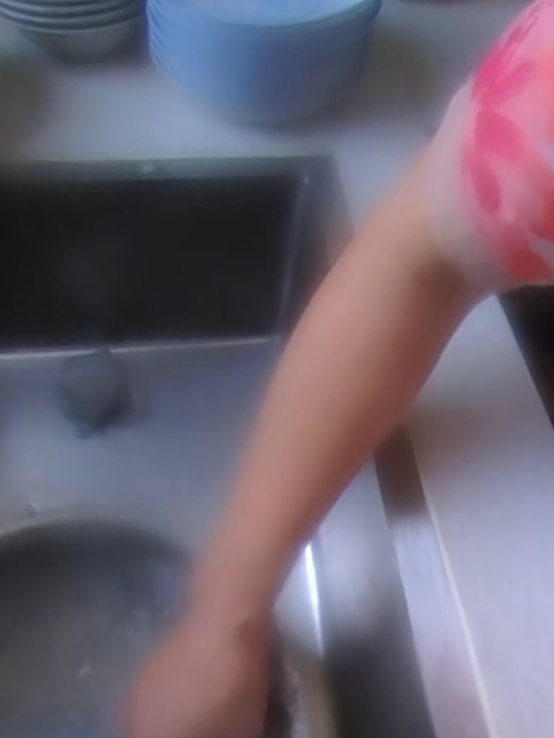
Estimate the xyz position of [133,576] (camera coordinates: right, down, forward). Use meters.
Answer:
(-0.096, 0.138, 0.449)

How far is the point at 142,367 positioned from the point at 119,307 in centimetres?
6.5

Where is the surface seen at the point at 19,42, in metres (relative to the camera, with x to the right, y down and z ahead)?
(-0.207, -0.263, 0.528)

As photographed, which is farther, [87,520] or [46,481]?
[46,481]

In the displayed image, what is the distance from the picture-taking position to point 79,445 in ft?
1.833

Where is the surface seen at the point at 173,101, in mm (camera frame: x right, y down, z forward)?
(-85, -221, 542)

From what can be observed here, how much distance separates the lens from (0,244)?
538mm

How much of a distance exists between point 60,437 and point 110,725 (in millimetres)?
231

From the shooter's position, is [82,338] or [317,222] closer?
[317,222]

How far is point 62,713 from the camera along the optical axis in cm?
41.5

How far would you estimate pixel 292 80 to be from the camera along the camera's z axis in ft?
1.717

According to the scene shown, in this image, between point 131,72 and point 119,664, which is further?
point 131,72

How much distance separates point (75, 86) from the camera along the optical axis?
0.537 metres

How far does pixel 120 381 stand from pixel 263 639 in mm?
308

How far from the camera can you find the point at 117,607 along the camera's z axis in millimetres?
443

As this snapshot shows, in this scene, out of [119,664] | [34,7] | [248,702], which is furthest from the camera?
[34,7]

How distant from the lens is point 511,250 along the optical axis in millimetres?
246

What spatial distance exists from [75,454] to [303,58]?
0.364 meters

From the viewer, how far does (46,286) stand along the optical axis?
0.583m

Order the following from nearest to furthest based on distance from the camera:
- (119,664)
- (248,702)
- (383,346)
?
(383,346)
(248,702)
(119,664)

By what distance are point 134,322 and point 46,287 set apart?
0.289 ft

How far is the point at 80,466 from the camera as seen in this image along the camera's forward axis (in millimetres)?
550

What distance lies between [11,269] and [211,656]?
371mm
